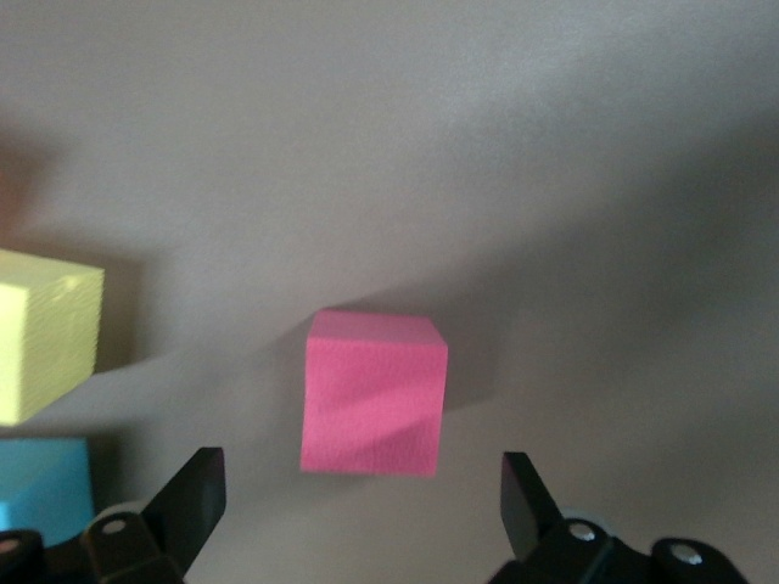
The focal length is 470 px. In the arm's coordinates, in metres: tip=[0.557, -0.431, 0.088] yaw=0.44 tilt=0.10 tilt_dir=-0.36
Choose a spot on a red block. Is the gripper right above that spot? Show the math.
Red block: pixel (374, 392)
Going straight down, the gripper lands at: (363, 428)
Gap right in the picture ≈ 0.005 m
Gap up in the picture ≈ 0.016 m
Picture right, in the arm's axes = (cos(yaw), sin(yaw)) = (cos(0.44), sin(0.44)) = (0.905, 0.426)
Picture up, in the arm's axes = (-sin(yaw), cos(yaw)) = (-0.426, 0.905)
Move = gap right * picture right + gap up * picture up = 0.005 * (0.905, 0.426) + 0.016 * (-0.426, 0.905) = (-0.002, 0.017) m
Goal = tip + move = (0.557, -0.431) + (-0.002, 0.017) = (0.555, -0.414) m
Distance to move = sqrt((-0.002)^2 + 0.017^2) = 0.017 m
Lined up (within 0.02 m)? 0.017 < 0.02, so yes
